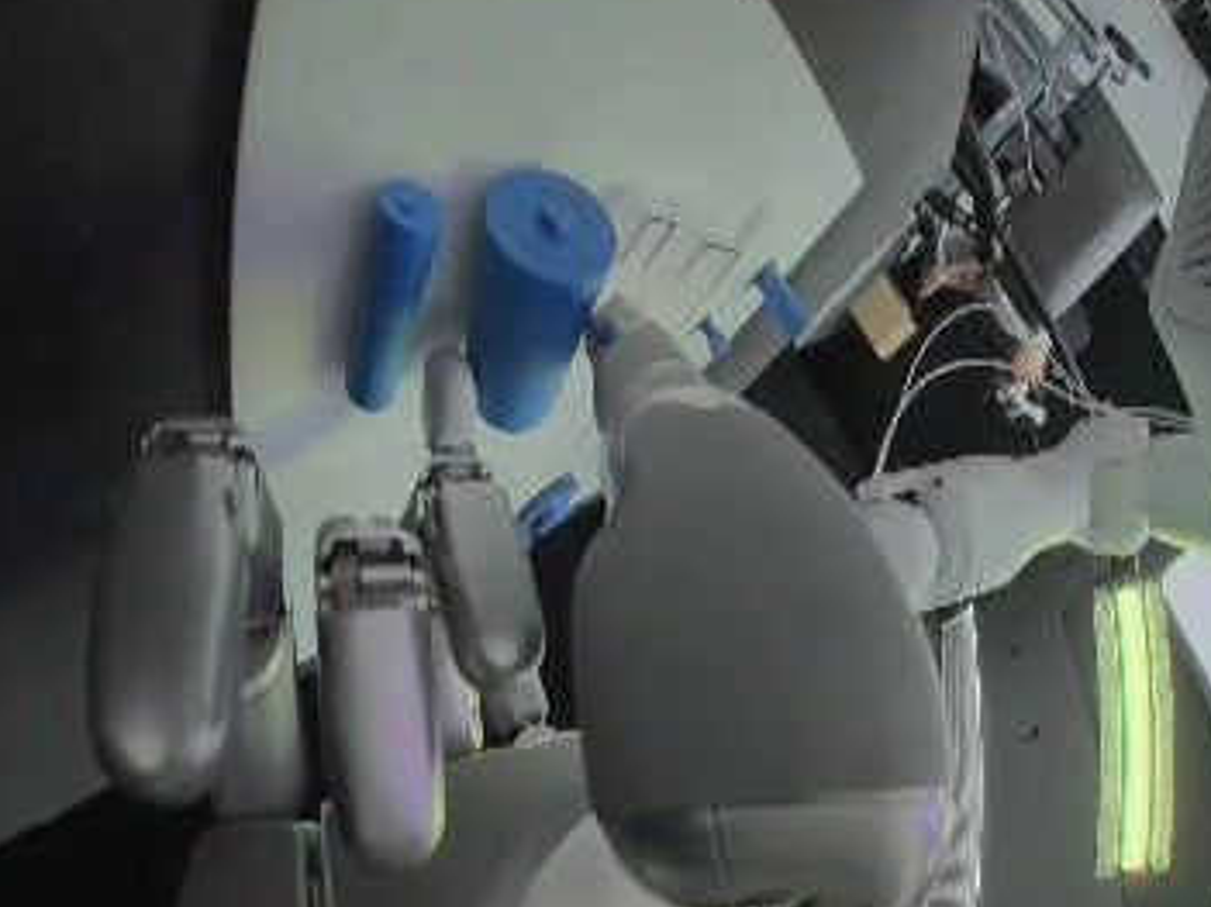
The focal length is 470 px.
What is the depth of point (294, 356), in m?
0.10
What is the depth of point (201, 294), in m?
0.08
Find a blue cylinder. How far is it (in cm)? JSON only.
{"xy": [550, 246], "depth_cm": 10.0}
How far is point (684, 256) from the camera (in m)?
0.16
